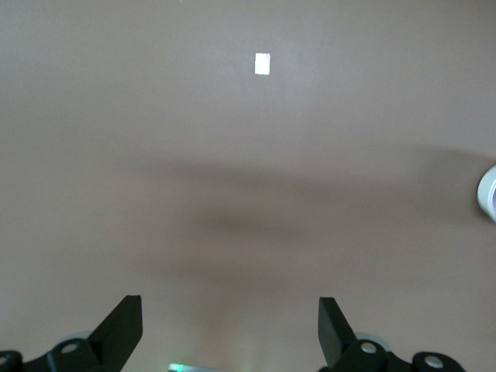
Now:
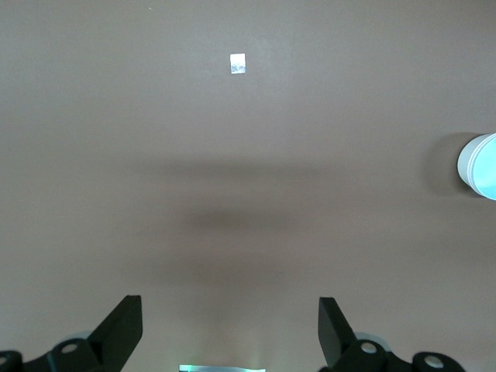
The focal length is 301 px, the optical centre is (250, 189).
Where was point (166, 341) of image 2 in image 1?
[159, 337]
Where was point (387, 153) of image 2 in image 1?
[406, 170]
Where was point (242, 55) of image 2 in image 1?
[268, 55]
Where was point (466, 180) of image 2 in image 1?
[485, 209]
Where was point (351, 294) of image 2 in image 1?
[353, 311]
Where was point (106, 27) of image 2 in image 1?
[135, 15]
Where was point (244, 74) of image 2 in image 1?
[268, 75]
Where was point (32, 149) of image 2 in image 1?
[48, 129]
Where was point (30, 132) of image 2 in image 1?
[49, 112]
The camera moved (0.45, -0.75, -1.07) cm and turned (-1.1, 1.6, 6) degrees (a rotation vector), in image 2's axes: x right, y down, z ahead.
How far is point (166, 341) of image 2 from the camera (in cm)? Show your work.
In image 1: (159, 337)
Lens distortion: small
Corrected for the turn = (159, 337) rotated by (1.1, -1.6, -6) degrees = (166, 340)
Shift in y = 340 - 341 = -1 px, too small to triangulate
Depth ≈ 66.3 cm
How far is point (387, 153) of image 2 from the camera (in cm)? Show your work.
In image 1: (406, 170)
Lens distortion: small
Corrected for the turn = (406, 170) rotated by (1.1, -1.6, -6) degrees = (393, 149)
Shift in x = 393 - 387 = 6 px, too small to triangulate
Depth ≈ 54.7 cm
